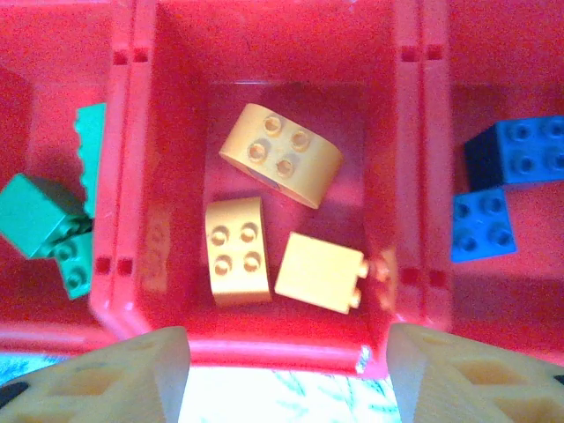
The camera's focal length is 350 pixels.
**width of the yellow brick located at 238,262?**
0.031 m.

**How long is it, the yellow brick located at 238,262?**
0.058 m.

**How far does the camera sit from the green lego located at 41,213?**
0.189 m.

